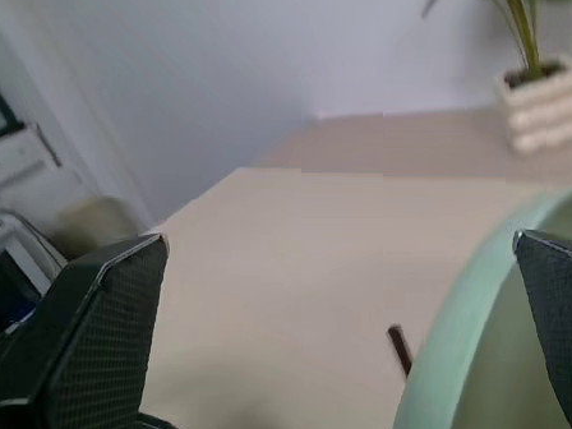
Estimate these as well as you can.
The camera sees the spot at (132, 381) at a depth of 7.9 cm.
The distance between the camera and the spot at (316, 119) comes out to 95.4 cm.
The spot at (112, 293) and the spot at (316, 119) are 90.4 cm apart.
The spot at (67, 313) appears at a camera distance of 6.6 cm.
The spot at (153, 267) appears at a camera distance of 9.2 cm.
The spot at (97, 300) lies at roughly 6.9 cm from the camera.
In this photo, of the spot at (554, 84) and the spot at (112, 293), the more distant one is the spot at (554, 84).
